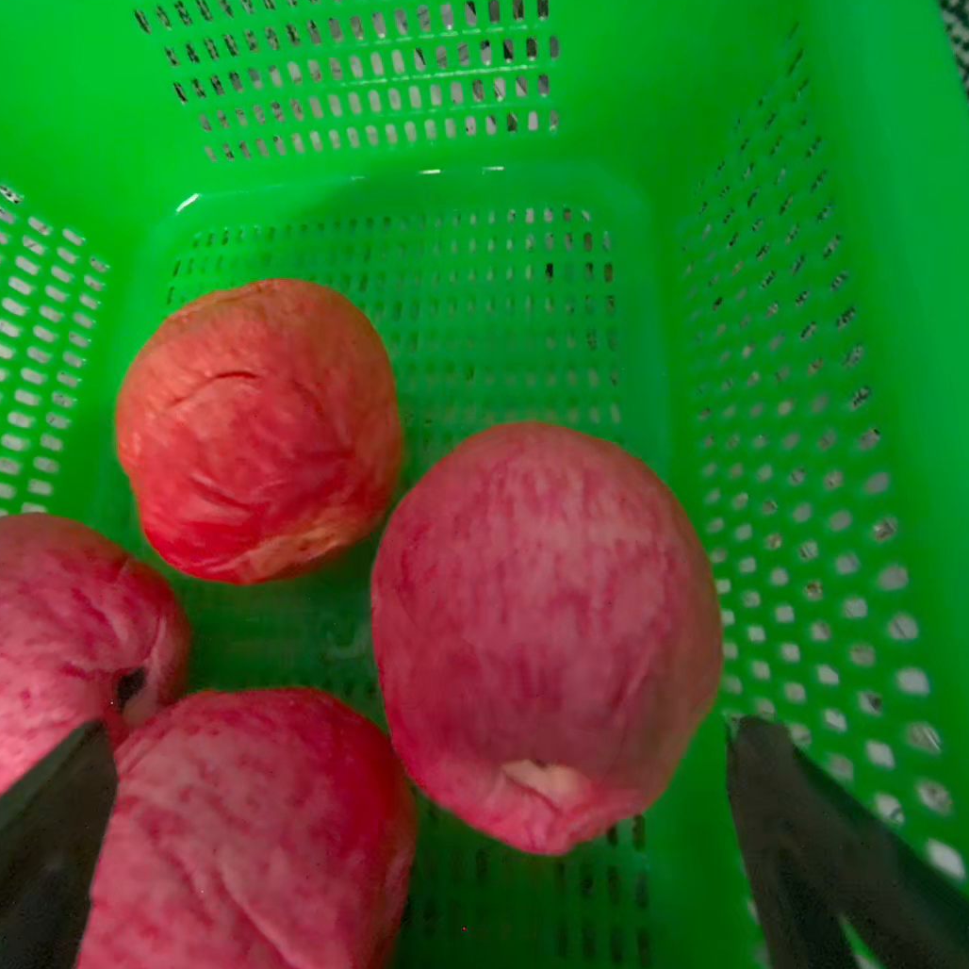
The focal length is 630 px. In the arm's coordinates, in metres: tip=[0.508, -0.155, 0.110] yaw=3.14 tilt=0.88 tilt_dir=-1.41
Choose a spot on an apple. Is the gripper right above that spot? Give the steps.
Apple: pixel (539, 629)
Where the gripper would land: (450, 750)
Gap right in the image ≈ 0.017 m
Gap up in the image ≈ 0.020 m
Image right, in the arm's axes = (cos(yaw), sin(yaw)) = (cos(3.14), sin(3.14)) = (-1.000, 0.002)
Image up, in the arm's axes = (-sin(yaw), cos(yaw)) = (-0.002, -1.000)
Move = gap right × image right + gap up × image up = 0.017 × (-1.000, 0.002) + 0.020 × (-0.002, -1.000) = (-0.017, -0.020) m
Goal = tip + move = (0.508, -0.155) + (-0.017, -0.020) = (0.491, -0.175) m
Length of the move = √((-0.017)² + (-0.020)²) = 0.026 m
Lined up (within 0.02 m)? 0.026 ≥ 0.02, so no
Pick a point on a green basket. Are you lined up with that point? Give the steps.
Green basket: pixel (323, 29)
Where the gripper would land: (450, 750)
Gap right in the image ≈ -0.039 m
Gap up in the image ≈ 0.188 m
Image right, in the arm's axes = (cos(yaw), sin(yaw)) = (cos(3.14), sin(3.14)) = (-1.000, 0.002)
Image up, in the arm's axes = (-sin(yaw), cos(yaw)) = (-0.002, -1.000)
Move = gap right × image right + gap up × image up = -0.039 × (-1.000, 0.002) + 0.188 × (-0.002, -1.000) = (0.039, -0.188) m
Goal = tip + move = (0.508, -0.155) + (0.039, -0.188) = (0.547, -0.343) m
Length of the move = √(0.039² + (-0.188)²) = 0.192 m
Lined up (within 0.02 m)? 0.192 ≥ 0.02, so no
